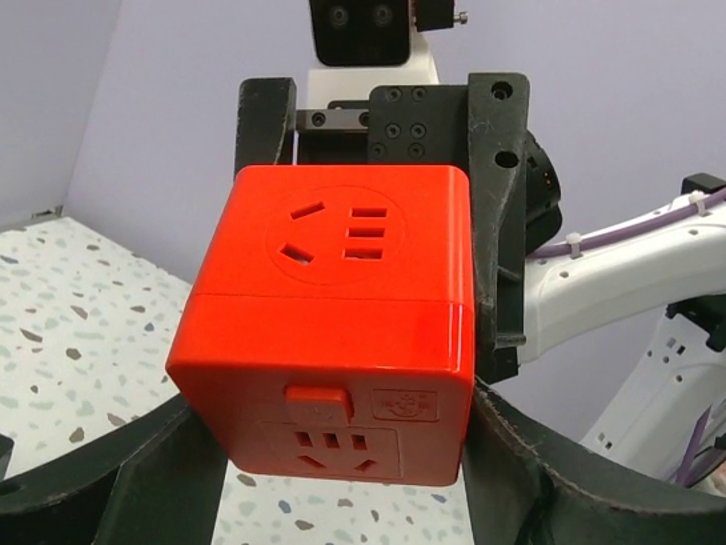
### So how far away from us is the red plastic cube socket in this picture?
9.4 centimeters

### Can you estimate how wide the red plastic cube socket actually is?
5.6 centimeters

